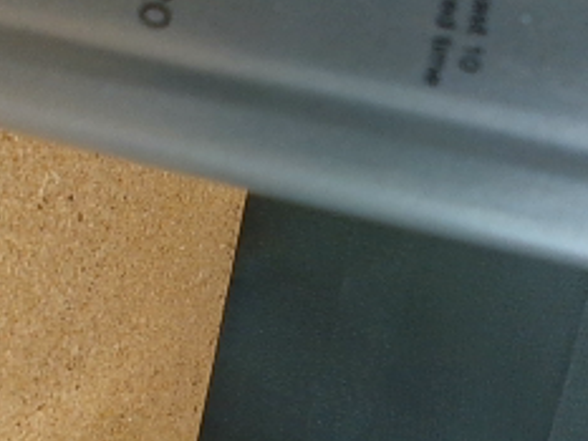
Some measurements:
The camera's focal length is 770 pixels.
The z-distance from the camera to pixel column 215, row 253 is 421 millimeters.
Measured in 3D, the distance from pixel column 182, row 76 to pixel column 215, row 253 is 359 millimeters.
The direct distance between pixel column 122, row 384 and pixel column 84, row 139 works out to 303 millimeters.
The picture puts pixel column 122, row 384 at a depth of 355 millimeters.
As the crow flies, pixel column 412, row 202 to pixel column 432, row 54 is 12 millimeters.
